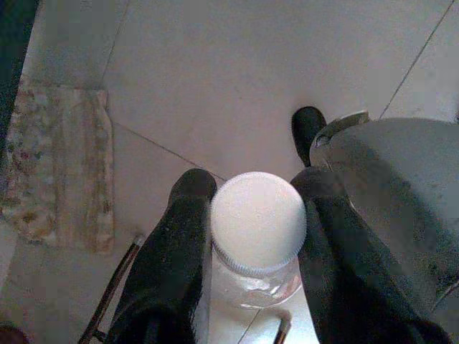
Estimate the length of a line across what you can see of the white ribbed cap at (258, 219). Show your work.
True size ~ 2.8 cm
Edge pixels: (258, 172), (258, 276)
Size in pixels = 276 - 172 = 104 px
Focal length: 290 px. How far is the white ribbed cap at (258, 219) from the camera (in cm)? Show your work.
Distance = focal length * true size / size in pixels = 290 * 2.8 / 104 = 7.8 cm
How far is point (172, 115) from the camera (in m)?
0.65
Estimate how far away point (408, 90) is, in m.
0.56
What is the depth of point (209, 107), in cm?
62.7
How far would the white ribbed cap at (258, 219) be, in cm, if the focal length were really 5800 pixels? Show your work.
Distance = focal length * true size / size in pixels = 5800 * 2.8 / 104 = 156.2 cm
